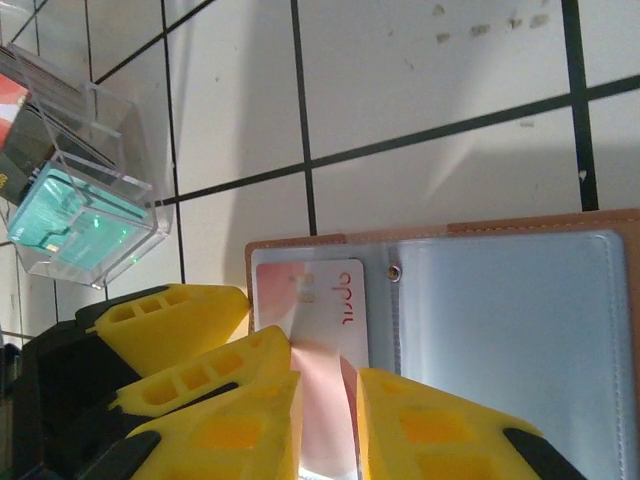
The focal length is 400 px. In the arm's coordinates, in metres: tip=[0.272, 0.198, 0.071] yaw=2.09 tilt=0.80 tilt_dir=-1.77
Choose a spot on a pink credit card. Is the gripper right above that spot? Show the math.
Pink credit card: pixel (314, 299)
Going straight down, the gripper lands at: (428, 344)
Gap right in the image ≈ -0.044 m
Gap up in the image ≈ 0.015 m
Image right, in the arm's axes = (cos(yaw), sin(yaw)) = (cos(2.09), sin(2.09)) = (-0.496, 0.868)
Image up, in the arm's axes = (-sin(yaw), cos(yaw)) = (-0.868, -0.496)
Move = gap right · image right + gap up · image up = -0.044 · (-0.496, 0.868) + 0.015 · (-0.868, -0.496) = (0.009, -0.046) m
New position = tip + move = (0.272, 0.198) + (0.009, -0.046) = (0.281, 0.152) m
Distance to move = √(0.009² + (-0.046)²) = 0.047 m
Lined up (within 0.02 m)? 0.047 ≥ 0.02, so no
